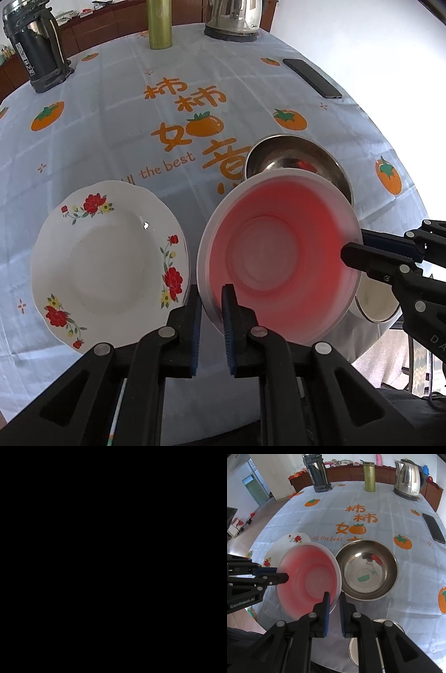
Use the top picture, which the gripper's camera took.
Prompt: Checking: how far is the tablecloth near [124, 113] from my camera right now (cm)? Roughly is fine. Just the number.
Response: 29

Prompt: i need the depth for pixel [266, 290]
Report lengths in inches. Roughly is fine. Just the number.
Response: 6

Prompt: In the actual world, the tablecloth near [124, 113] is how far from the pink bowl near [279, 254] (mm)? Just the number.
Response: 318

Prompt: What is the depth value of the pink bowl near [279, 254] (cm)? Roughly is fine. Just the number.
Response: 17

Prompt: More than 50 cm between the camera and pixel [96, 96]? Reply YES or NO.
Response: NO

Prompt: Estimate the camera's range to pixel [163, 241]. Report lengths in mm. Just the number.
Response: 193

